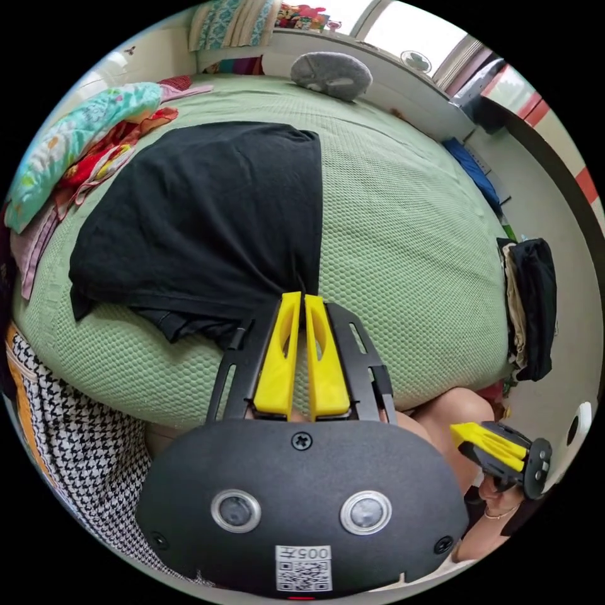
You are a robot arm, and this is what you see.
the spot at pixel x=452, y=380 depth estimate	25 centimeters
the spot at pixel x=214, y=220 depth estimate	18 centimeters
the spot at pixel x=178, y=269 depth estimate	17 centimeters
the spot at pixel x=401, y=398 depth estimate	22 centimeters
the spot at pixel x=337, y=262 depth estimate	23 centimeters
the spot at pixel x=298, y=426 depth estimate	5 centimeters
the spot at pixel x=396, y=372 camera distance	22 centimeters
